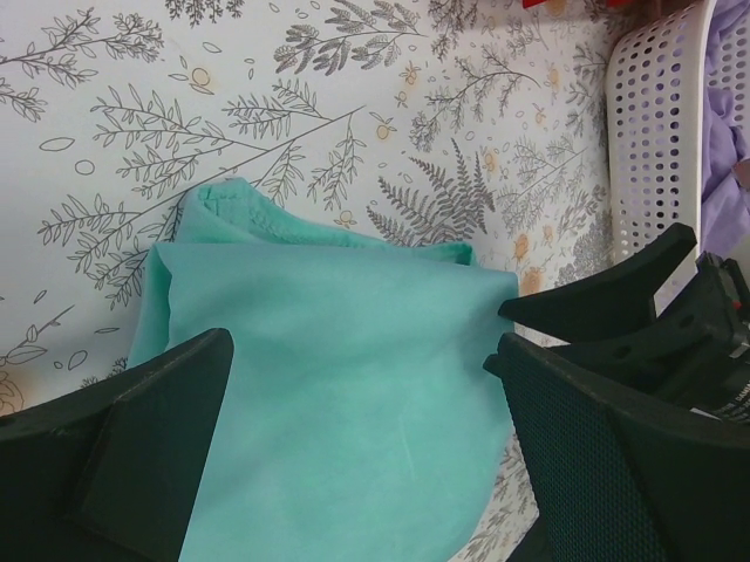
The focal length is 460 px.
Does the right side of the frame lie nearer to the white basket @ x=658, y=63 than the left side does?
yes
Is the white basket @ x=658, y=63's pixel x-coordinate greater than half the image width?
yes
